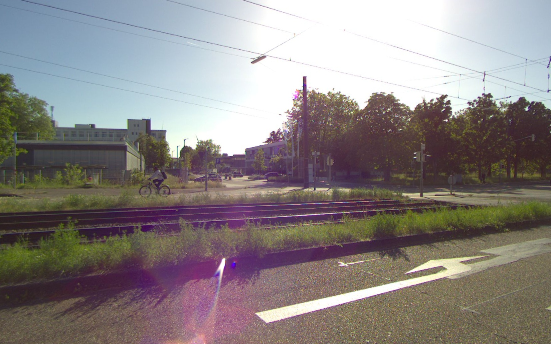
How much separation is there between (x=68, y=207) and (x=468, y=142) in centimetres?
5867

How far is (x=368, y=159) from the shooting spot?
46.7m

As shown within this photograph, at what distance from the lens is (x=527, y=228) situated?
29.2 ft

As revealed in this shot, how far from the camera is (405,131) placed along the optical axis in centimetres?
4598

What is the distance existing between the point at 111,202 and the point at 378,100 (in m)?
46.9

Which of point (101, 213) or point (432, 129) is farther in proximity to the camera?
point (432, 129)

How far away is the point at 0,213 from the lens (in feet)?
30.7

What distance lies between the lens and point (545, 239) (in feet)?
24.2

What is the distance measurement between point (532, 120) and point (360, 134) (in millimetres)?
32851

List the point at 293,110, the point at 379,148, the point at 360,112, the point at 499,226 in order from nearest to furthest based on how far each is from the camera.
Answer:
the point at 499,226, the point at 379,148, the point at 360,112, the point at 293,110

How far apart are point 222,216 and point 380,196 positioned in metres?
11.0

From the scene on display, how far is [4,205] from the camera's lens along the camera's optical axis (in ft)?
32.6

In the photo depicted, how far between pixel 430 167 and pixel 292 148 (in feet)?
78.6

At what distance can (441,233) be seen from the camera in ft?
24.8

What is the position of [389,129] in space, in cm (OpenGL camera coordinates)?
(1550, 558, -4508)

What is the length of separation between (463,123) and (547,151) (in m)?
26.6

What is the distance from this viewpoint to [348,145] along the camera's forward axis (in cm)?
4819

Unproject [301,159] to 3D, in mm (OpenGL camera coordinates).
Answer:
(2664, 1258, -33775)

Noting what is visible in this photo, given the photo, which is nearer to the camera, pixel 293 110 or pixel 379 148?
pixel 379 148

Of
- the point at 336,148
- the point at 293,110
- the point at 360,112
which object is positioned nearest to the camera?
the point at 360,112

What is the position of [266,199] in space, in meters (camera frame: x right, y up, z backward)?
(-0.40, -1.16, -14.31)

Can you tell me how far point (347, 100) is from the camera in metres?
63.7
